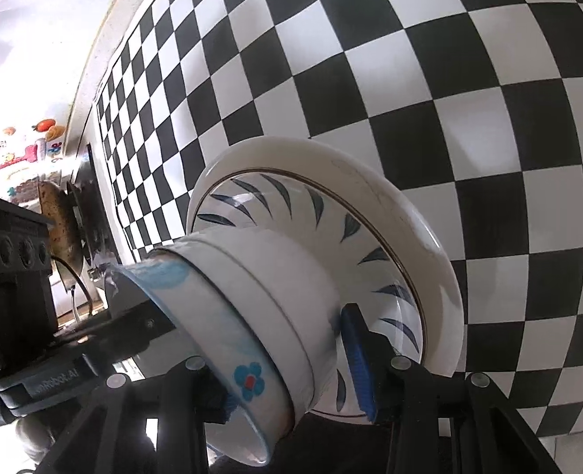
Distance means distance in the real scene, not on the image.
The Euclidean distance from point <151, 148> to point <459, 162> measures 31.2 cm.
Measured from the camera, point <301, 76> is 14.9 cm away.
Point <459, 162> lies at roughly 11.4 cm from the camera.
Point <181, 127> appears at a camera distance of 23.7 cm.
